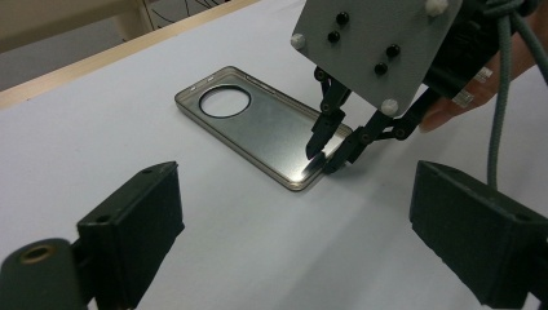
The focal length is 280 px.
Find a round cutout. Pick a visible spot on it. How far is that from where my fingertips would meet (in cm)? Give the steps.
Where the fingertips would meet: pixel (297, 173), depth ≈ 11.4 cm
Round cutout: pixel (225, 101), depth ≈ 29.5 cm
Ahead = object depth − fingertip depth = 29.5 − 11.4 = 18.1 cm
Right of the fingertips ≈ -6.0 cm
Down from the fingertips ≈ -6.4 cm
Straight-line distance = √(ahead² + right² + down²) = √(18.1² + (-6.0)² + (-6.4)²) = 20.1 cm
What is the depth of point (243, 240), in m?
0.186
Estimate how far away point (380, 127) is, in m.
0.180
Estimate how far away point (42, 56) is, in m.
1.830
